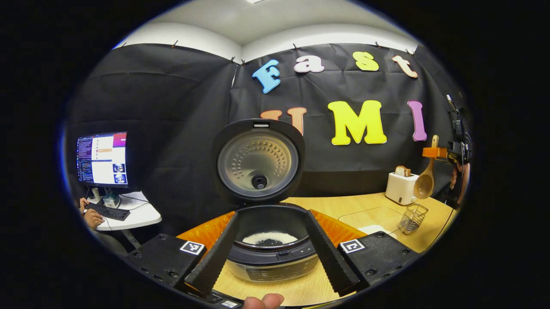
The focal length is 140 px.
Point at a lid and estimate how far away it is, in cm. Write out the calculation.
Pixel: (258, 161)
Opposite edges: (211, 161), (304, 160)
Apparent size = sqrt((304 - 211)**2 + (161 - 160)**2) = 93 px
True size ~ 21.6 cm
Depth = focal length * true size / apparent size = 140 * 21.6 / 93 = 32.5 cm
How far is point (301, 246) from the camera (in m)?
0.18
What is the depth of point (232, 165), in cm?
30.0
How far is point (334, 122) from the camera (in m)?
0.69
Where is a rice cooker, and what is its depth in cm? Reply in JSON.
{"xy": [270, 253], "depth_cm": 16.1}
